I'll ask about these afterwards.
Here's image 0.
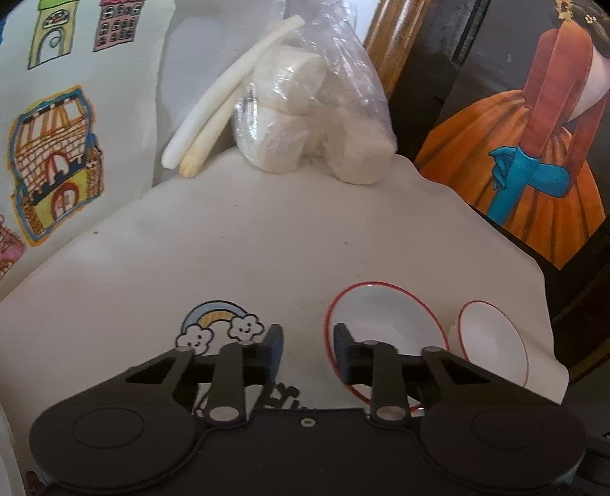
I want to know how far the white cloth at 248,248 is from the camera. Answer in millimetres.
Estimated at 231 mm.

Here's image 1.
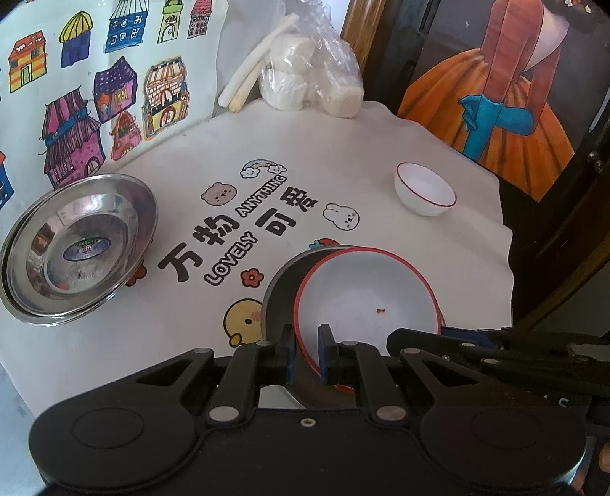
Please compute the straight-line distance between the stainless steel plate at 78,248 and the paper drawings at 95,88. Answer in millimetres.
That's roughly 168 mm.

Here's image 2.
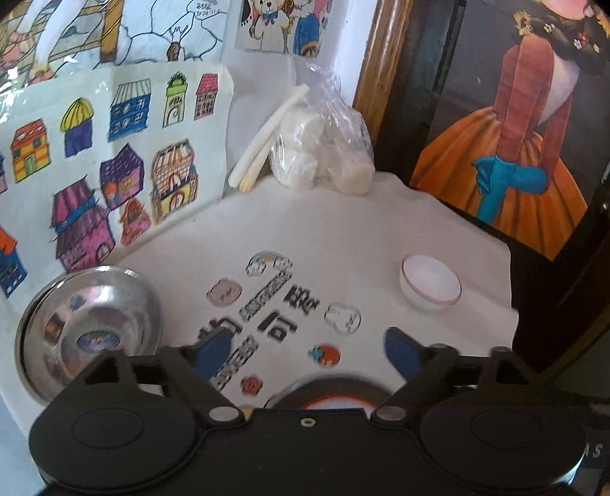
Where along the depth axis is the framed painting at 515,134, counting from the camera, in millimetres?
About 604 mm.

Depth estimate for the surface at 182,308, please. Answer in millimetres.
Maybe 283 mm.

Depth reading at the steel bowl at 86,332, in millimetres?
Estimated at 217 mm.

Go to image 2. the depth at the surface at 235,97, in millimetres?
Roughly 364 mm from the viewpoint.

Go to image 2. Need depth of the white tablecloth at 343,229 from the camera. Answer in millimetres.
I'd say 449 mm.

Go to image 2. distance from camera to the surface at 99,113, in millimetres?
194 mm, roughly.

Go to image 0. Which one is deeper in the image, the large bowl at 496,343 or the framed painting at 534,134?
That would be the framed painting.

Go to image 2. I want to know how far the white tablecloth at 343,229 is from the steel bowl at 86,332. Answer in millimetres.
The distance is about 384 mm.

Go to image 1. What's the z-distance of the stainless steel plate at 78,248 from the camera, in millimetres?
About 198 mm.

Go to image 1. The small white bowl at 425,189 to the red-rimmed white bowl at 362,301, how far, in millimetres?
258 mm

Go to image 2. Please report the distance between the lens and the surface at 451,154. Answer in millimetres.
Somewhere near 743 mm.

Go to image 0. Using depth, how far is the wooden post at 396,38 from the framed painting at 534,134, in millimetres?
About 445 mm.

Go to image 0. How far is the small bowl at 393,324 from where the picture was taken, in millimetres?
186 mm, roughly.

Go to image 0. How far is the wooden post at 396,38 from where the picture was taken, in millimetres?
Roughly 339 mm from the viewpoint.

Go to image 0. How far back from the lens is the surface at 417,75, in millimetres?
The surface at 417,75 sits about 533 mm away.

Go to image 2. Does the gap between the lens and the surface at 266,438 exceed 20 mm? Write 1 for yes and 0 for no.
1

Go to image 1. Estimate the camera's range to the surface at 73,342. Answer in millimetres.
Depth: 158 mm.

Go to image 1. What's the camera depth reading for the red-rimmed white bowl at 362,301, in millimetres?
Roughly 181 mm.

